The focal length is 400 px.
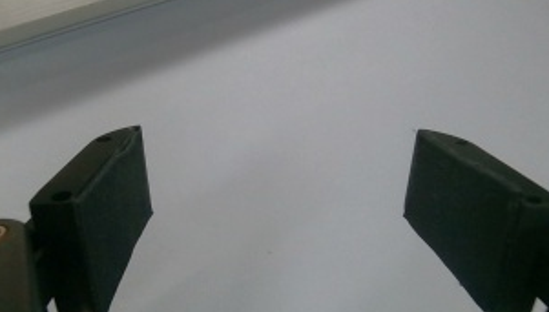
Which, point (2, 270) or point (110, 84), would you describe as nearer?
point (2, 270)

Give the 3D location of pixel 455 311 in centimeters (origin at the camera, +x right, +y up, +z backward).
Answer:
(8.1, -7.0, -18.2)

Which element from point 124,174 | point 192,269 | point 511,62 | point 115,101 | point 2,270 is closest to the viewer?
point 2,270

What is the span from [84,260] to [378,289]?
0.456 ft

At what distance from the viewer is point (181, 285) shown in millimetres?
156

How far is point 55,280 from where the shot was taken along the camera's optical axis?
0.240 feet

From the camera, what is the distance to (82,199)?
0.07m

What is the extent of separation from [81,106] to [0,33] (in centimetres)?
5.1

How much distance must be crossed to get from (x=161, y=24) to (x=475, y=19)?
0.23 meters

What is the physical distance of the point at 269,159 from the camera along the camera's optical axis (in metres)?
0.20

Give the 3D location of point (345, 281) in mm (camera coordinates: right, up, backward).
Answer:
(31, -56, -175)

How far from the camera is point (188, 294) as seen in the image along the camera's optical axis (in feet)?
0.51

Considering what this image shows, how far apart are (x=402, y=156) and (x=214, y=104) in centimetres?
10.6

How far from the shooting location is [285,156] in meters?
0.20

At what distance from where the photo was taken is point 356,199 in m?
0.20

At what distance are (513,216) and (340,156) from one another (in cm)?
13.5

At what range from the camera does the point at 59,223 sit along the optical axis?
70 mm

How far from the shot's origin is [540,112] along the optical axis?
0.882ft

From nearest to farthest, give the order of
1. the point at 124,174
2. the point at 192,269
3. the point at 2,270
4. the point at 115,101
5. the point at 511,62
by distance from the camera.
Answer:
the point at 2,270 < the point at 124,174 < the point at 192,269 < the point at 115,101 < the point at 511,62

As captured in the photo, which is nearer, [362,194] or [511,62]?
[362,194]

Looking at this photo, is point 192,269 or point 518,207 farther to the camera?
point 192,269

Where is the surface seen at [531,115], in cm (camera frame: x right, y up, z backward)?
(16.6, 2.6, -26.5)
